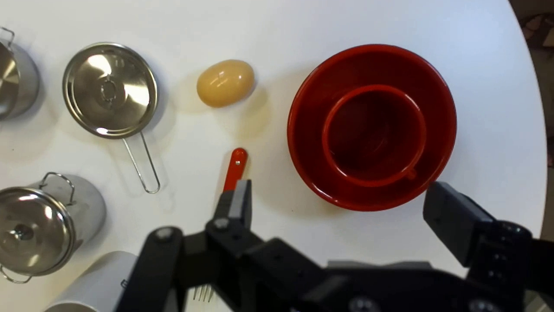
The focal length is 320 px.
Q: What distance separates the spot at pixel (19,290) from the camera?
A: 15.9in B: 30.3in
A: A
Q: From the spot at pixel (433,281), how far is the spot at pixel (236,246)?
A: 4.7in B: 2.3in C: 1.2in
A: B
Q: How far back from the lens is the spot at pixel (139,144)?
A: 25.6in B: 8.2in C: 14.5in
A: C
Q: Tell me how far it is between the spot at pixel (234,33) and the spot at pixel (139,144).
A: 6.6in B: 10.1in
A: A
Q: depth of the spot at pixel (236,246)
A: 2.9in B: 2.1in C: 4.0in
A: C
